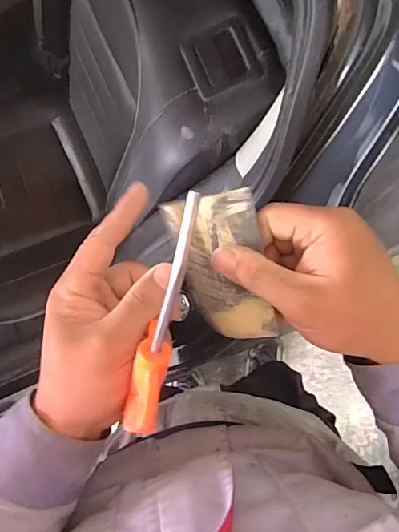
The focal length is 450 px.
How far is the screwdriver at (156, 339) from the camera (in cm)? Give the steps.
Opposite edges: (188, 191), (135, 434)
Real span across the view ≈ 13.0 cm
Apparent span = √((188 − 135)² + (434 − 191)²) = 249 px
Depth = focal length × real span ÷ apparent span = 450 × 13.0 ÷ 249 = 23.5 cm
